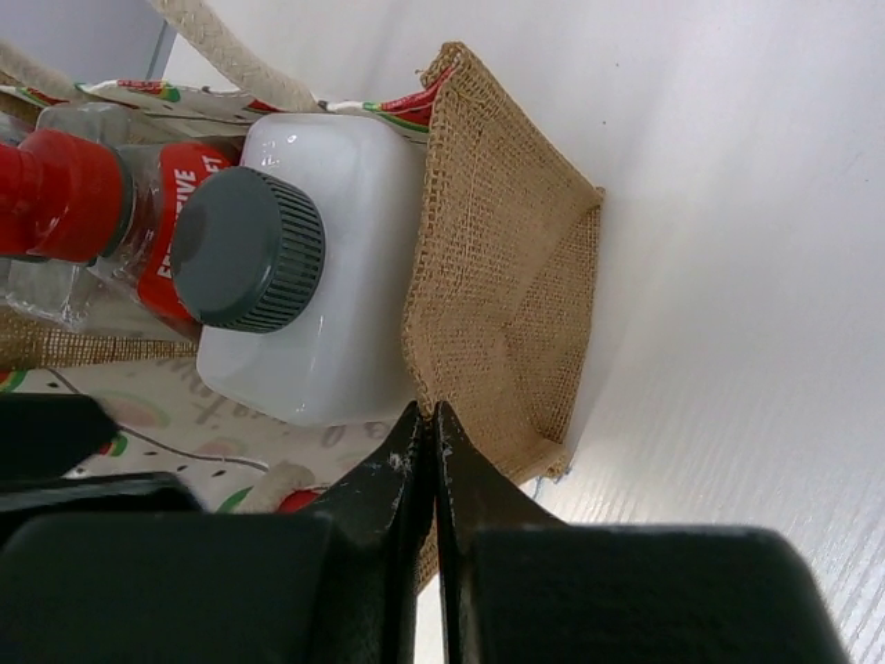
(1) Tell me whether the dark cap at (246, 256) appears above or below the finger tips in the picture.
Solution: above
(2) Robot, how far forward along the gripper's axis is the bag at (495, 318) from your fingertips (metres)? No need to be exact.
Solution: 0.04
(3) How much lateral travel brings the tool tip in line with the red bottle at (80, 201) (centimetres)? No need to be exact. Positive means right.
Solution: -8
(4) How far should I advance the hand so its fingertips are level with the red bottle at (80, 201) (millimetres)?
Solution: 22
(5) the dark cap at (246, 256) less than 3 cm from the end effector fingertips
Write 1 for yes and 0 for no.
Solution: 0
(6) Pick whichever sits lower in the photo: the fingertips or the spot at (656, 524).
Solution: the spot at (656, 524)
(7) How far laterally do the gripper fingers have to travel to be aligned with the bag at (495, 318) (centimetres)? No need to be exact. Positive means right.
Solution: 2
